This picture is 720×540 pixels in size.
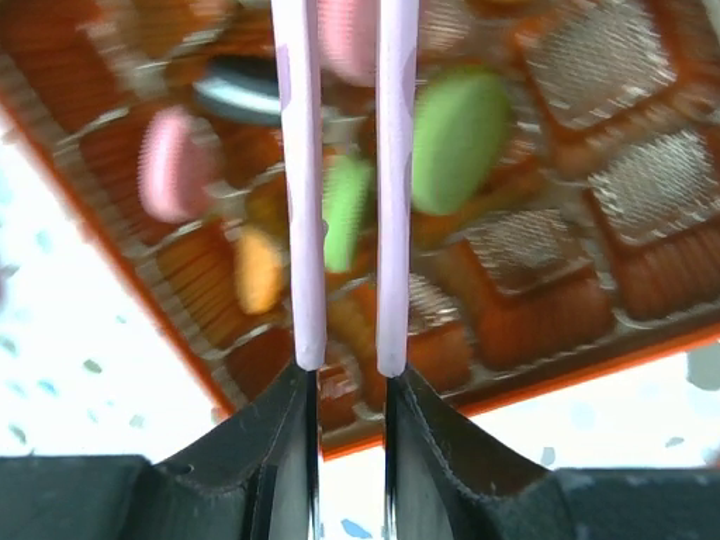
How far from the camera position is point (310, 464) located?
0.117 m

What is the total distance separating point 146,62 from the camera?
16.0cm

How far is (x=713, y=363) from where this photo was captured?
194 mm

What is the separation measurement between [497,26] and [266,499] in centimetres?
12.7

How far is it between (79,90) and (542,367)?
0.178 m

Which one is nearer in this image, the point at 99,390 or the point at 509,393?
the point at 509,393

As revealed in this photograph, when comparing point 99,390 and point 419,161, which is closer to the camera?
point 419,161

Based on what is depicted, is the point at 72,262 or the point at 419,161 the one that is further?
the point at 72,262

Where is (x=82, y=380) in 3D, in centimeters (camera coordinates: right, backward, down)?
(-15.3, -29.9, 6.1)

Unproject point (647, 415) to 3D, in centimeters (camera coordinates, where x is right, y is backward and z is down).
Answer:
(11.1, -21.0, 5.6)

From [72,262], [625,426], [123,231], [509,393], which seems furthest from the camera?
[72,262]

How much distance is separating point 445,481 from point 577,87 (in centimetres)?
13.6

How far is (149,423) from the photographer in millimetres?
297

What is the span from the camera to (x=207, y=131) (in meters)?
0.174

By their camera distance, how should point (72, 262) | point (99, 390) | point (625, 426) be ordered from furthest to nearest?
point (99, 390) → point (72, 262) → point (625, 426)

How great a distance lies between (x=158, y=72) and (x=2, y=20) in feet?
0.182

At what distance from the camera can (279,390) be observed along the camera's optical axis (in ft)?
0.368

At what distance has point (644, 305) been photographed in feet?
0.484

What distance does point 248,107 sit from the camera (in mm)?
159

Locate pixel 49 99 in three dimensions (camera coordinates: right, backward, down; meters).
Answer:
(-0.102, -0.182, -0.056)

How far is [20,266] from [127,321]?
2.52 inches

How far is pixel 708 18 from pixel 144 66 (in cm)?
14.3

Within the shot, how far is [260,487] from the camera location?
2.49 inches
